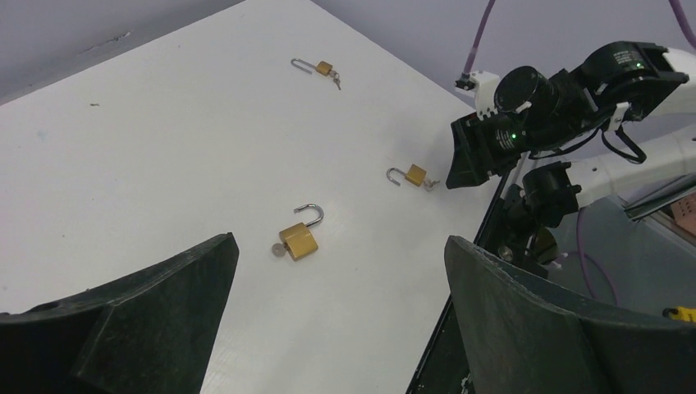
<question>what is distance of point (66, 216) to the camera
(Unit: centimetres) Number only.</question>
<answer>45.4</answer>
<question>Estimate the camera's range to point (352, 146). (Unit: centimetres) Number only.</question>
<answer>66.7</answer>
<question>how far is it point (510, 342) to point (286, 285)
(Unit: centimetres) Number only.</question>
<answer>43.5</answer>
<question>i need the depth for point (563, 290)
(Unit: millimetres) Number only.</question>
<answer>88</answer>
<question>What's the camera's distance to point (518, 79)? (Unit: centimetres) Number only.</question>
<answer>39.7</answer>
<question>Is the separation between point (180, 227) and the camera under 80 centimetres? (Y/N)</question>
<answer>Y</answer>
